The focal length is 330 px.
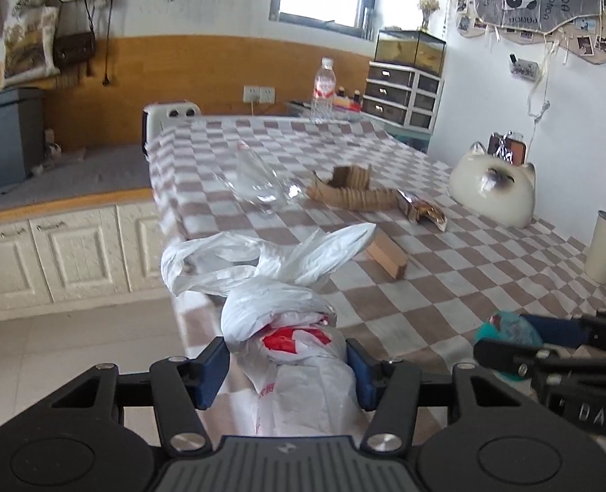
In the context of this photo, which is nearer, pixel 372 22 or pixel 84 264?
pixel 84 264

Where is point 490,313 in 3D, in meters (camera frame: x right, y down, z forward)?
(0.181, 0.062, 0.279)

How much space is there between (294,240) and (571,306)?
35.6 centimetres

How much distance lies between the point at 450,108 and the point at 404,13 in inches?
26.32

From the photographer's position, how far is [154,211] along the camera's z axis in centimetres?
110.3

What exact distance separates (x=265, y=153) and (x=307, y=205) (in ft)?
0.852

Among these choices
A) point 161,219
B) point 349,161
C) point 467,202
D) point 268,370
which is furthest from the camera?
point 349,161

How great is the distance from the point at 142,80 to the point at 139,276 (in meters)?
0.932

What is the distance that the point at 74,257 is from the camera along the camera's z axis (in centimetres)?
103.7

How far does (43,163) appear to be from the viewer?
3.656 feet

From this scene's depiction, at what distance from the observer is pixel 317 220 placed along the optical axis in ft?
1.303

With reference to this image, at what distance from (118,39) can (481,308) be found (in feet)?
5.537

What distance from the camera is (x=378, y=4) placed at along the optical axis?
1.628 m

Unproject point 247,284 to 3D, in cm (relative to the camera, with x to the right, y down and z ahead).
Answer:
(-2.4, 1.7, 14.5)

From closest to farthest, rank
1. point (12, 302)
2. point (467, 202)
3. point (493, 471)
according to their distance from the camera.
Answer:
point (493, 471)
point (467, 202)
point (12, 302)

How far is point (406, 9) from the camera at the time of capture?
145.3cm

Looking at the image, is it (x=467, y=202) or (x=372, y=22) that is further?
(x=372, y=22)

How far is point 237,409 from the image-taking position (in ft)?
0.551

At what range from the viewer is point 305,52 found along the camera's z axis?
5.236 feet

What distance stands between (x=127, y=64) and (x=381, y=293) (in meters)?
1.584

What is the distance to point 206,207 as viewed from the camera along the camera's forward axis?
1.274 feet

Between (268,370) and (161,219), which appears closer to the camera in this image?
(268,370)

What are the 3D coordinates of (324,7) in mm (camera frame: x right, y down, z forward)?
(145, -1394, 1577)
